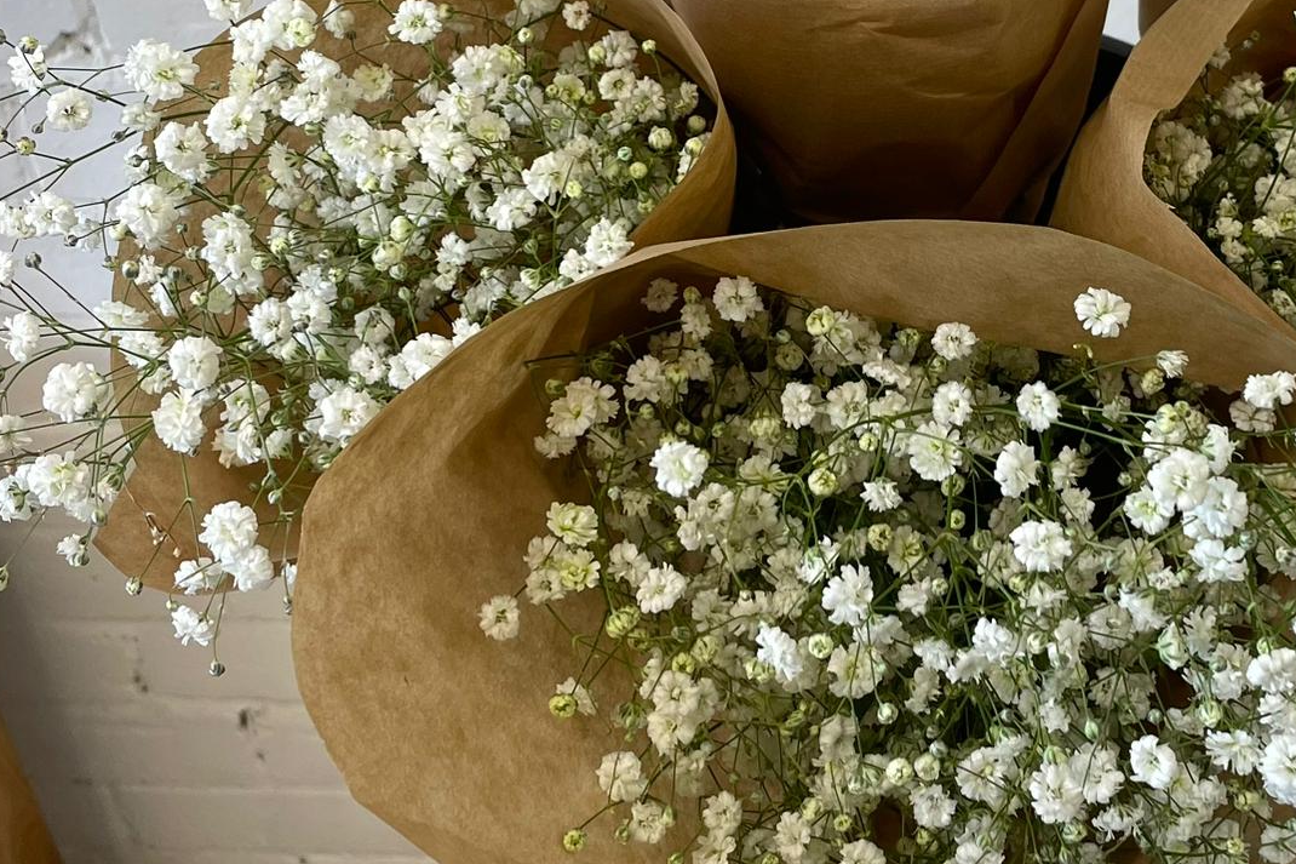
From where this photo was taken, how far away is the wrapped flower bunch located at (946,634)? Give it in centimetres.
68.5 cm
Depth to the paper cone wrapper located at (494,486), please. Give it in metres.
0.706 m
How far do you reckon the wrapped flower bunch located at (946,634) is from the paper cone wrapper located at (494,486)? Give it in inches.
5.1 in
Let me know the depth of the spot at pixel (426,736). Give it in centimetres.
67.6 cm
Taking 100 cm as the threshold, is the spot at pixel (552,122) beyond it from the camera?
no
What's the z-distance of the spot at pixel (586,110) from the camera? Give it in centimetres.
75.0 cm
